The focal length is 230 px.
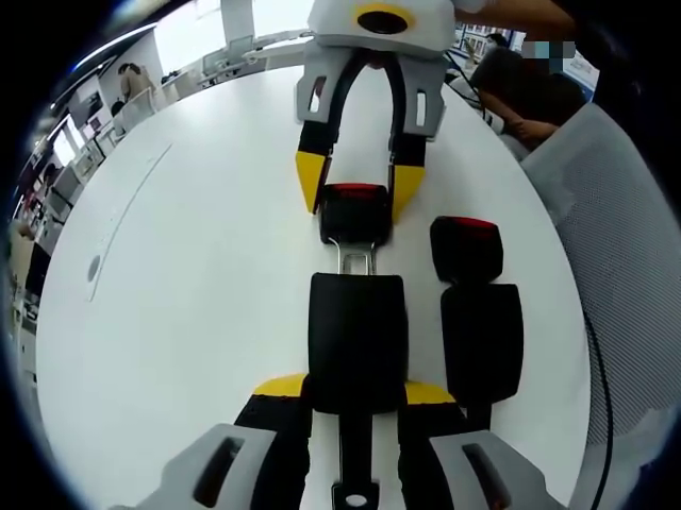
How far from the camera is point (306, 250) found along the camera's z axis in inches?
6.50

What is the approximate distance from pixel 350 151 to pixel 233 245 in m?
0.15

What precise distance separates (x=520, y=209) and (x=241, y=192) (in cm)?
29.5

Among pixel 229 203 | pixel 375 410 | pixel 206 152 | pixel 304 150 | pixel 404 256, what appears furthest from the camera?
pixel 206 152

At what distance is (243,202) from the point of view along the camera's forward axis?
0.19m

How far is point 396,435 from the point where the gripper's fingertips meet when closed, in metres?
0.05

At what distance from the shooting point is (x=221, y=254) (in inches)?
6.47

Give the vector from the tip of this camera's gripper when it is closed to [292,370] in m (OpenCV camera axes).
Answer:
(-0.040, 0.005, 0.014)

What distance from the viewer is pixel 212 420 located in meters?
0.11

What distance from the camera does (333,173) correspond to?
0.20 metres

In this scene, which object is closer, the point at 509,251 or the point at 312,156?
the point at 312,156

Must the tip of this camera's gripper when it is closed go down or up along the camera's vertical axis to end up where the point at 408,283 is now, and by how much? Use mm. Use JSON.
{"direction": "up", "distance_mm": 49}

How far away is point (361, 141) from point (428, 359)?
0.23 metres

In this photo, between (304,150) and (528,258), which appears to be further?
(528,258)

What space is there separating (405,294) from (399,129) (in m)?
0.12

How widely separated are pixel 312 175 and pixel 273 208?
0.05 meters

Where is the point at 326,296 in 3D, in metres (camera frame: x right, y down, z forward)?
(-0.012, 0.014, 0.112)

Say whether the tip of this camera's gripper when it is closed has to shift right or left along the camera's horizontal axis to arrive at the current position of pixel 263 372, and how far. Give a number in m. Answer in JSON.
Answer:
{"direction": "left", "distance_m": 0.060}

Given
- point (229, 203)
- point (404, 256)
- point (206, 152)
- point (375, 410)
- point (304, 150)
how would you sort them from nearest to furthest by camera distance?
1. point (375, 410)
2. point (304, 150)
3. point (404, 256)
4. point (229, 203)
5. point (206, 152)

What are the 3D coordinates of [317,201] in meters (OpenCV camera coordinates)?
(-0.025, -0.053, 0.169)

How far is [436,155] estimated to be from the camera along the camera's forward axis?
0.22m

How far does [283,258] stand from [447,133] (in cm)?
26.9

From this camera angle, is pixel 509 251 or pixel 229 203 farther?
pixel 229 203

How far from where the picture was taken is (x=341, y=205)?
156 mm

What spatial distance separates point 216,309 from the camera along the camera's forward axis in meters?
0.14

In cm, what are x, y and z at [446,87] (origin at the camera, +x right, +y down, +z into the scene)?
(22.4, -42.4, 36.0)

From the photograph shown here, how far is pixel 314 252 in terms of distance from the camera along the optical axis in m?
0.17
